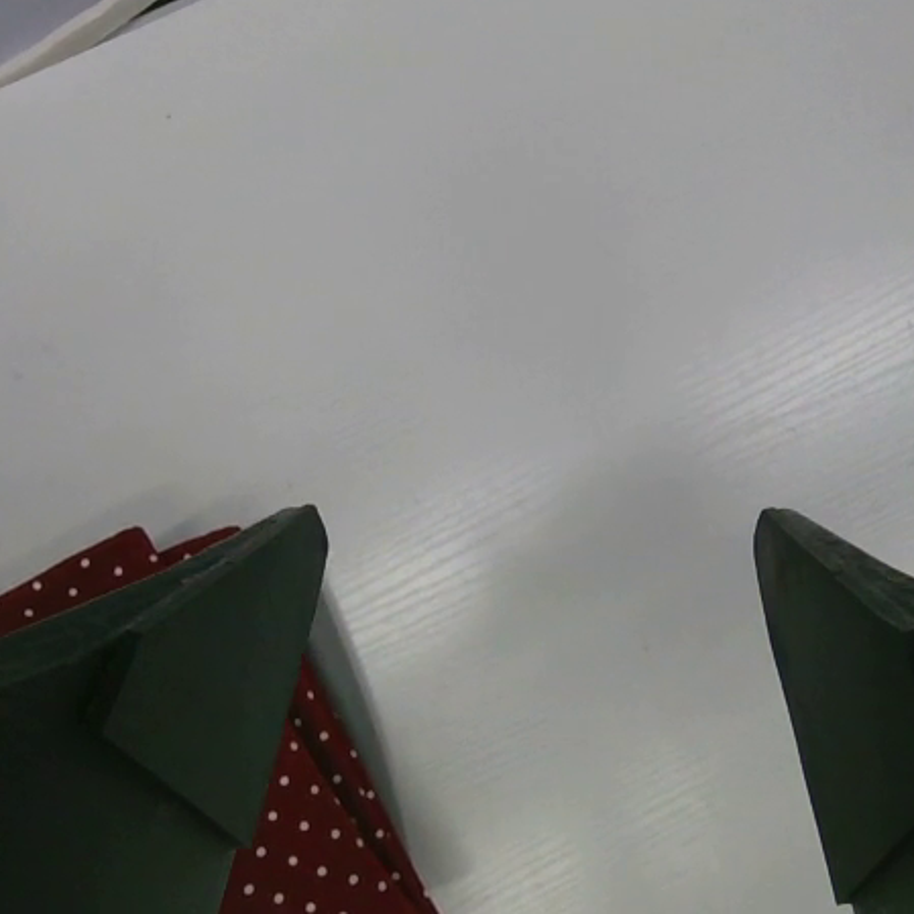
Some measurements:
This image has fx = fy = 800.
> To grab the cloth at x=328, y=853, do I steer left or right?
left
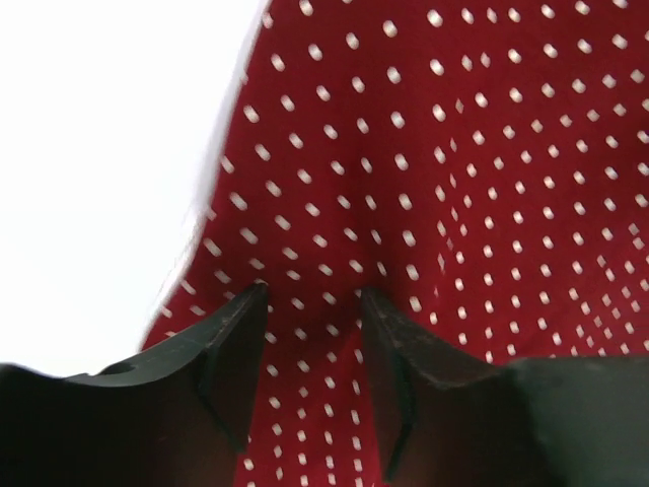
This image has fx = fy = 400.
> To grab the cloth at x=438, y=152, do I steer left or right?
right
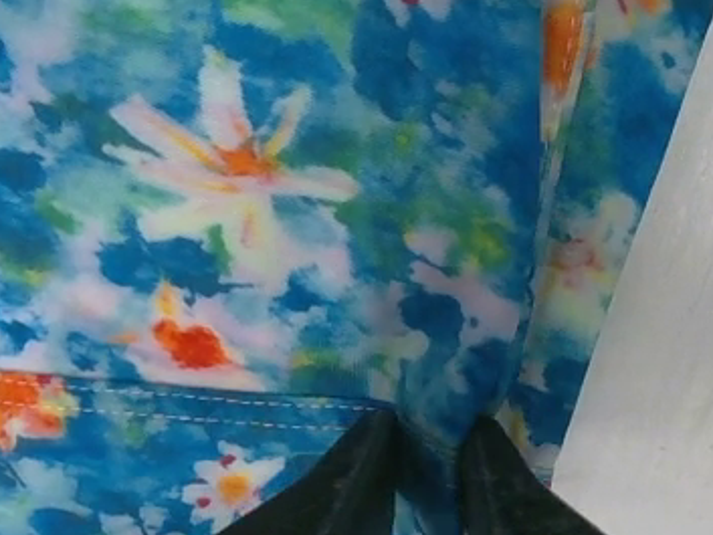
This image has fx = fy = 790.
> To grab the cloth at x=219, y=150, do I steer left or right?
left
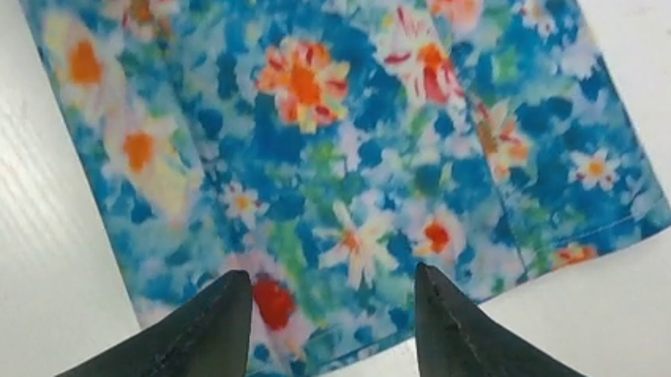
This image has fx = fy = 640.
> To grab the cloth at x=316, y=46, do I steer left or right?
left
